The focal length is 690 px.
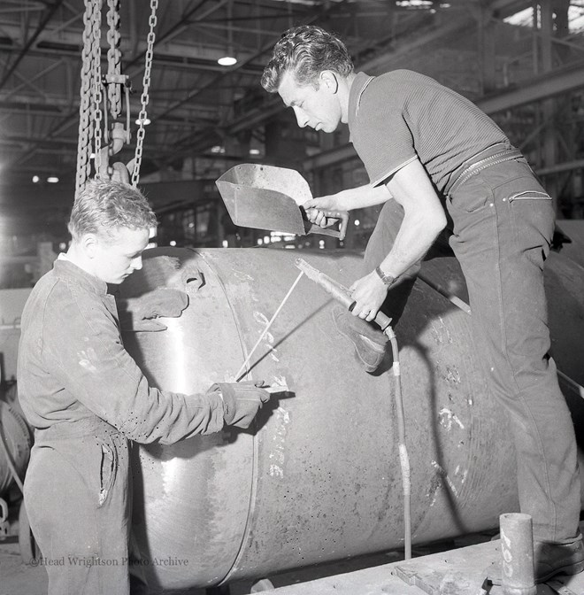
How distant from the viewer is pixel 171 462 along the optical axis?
2240 mm

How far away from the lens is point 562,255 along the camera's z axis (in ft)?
12.3

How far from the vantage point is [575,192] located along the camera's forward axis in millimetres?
13102

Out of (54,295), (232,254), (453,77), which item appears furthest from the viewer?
(453,77)

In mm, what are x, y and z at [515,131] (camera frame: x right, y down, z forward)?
(4338, -3222, 13414)

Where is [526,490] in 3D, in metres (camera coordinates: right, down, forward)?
(0.70, 0.58, 2.08)

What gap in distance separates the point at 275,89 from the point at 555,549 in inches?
68.1

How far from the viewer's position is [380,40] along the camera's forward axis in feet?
35.6

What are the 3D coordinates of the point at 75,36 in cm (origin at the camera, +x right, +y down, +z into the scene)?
(-334, -403, 1067)

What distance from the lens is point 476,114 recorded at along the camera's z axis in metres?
2.21

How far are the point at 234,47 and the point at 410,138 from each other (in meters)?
10.2

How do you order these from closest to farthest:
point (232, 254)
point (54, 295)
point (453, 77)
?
point (54, 295), point (232, 254), point (453, 77)

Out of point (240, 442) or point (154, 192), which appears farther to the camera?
point (154, 192)

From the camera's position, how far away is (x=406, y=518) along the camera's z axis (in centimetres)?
222

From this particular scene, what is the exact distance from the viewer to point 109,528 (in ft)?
6.98

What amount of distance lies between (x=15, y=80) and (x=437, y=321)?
12840 mm

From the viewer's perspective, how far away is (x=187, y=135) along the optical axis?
1802 centimetres

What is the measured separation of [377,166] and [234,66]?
10.9 metres

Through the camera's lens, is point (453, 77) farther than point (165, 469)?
Yes

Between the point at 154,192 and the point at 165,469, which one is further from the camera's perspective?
the point at 154,192

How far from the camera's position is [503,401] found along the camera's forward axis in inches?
84.0

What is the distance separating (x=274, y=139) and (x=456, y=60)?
362 cm

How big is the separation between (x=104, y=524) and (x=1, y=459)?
7.24ft
